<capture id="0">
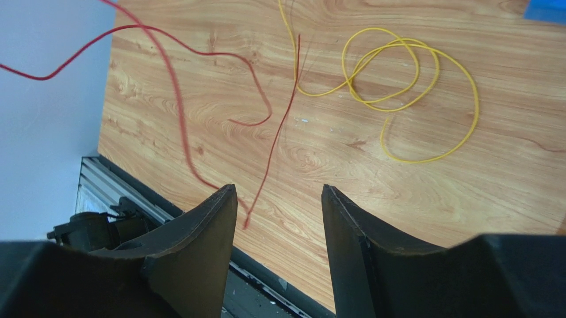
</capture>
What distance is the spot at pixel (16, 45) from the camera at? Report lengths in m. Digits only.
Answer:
0.551
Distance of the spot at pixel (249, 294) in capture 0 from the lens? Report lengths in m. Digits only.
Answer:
0.419
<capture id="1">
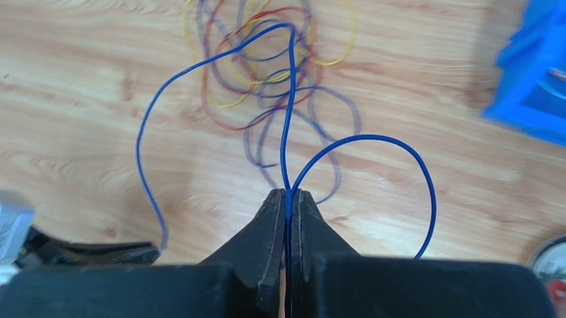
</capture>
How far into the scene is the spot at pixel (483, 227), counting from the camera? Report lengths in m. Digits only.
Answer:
0.371
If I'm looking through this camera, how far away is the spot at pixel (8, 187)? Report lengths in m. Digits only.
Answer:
0.458
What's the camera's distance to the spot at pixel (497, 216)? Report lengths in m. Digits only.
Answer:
0.369
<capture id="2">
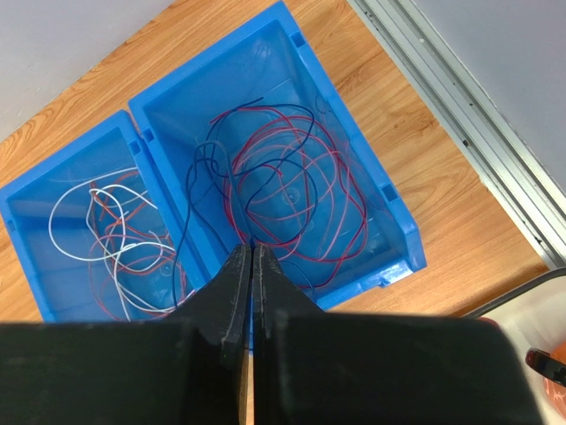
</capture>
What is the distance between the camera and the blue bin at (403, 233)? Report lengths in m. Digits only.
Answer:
0.274
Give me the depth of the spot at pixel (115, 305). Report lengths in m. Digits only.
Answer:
0.392
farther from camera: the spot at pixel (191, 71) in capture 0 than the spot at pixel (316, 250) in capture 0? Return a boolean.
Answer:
true
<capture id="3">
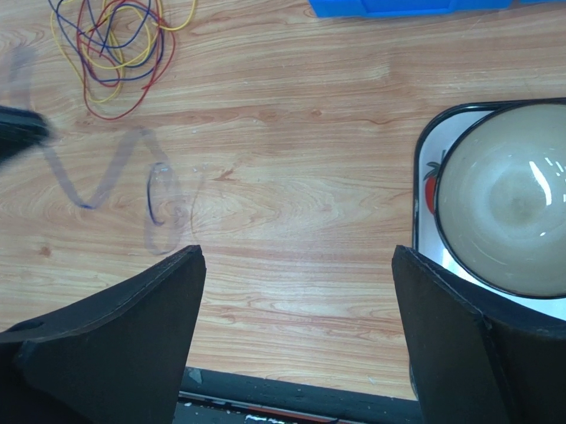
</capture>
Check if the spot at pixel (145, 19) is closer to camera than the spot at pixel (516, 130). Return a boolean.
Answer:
false
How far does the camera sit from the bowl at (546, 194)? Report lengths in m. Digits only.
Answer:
0.277
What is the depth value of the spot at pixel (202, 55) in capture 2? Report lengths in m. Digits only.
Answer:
0.302
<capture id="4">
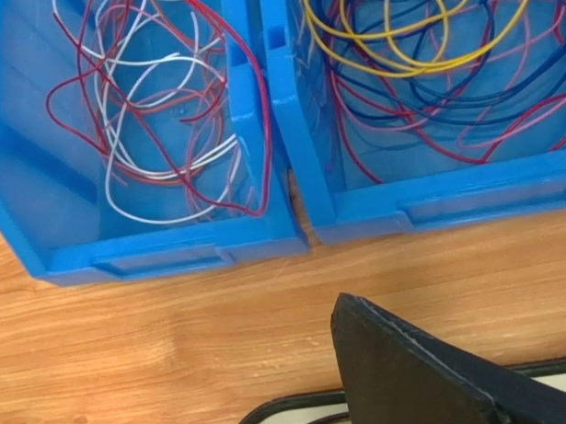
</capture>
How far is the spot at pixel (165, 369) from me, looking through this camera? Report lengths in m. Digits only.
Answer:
0.338
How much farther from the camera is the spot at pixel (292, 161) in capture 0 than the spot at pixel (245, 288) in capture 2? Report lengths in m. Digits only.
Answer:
0.274
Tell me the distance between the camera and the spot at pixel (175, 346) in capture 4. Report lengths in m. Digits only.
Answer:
0.341
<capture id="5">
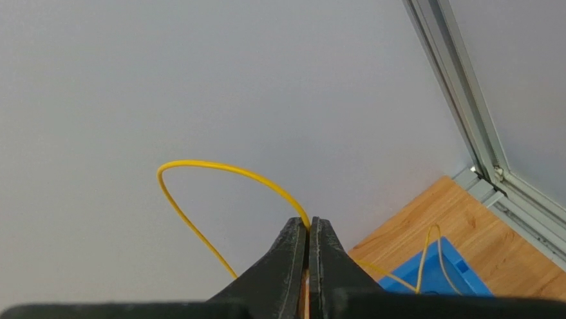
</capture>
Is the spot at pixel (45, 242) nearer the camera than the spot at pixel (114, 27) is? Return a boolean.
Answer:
false
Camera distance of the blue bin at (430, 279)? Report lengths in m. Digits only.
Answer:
0.379
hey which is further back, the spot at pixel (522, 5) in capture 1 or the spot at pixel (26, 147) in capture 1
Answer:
spot at pixel (26, 147) in capture 1
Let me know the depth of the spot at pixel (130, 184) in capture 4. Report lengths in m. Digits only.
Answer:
0.379
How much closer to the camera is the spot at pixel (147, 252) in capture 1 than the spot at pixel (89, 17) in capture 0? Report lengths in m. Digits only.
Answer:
0.249
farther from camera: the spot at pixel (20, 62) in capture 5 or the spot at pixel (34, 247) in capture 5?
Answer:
spot at pixel (34, 247) in capture 5
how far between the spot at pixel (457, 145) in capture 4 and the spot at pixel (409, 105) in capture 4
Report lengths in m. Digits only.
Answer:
0.033
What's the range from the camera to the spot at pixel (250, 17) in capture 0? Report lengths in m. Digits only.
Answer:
0.404
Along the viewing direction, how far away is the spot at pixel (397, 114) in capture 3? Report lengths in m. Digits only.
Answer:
0.334
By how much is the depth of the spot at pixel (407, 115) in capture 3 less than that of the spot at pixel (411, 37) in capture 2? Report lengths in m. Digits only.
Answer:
0.085
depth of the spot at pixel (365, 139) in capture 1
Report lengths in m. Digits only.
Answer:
0.390
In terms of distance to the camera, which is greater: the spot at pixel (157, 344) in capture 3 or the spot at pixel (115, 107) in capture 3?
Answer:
spot at pixel (115, 107) in capture 3
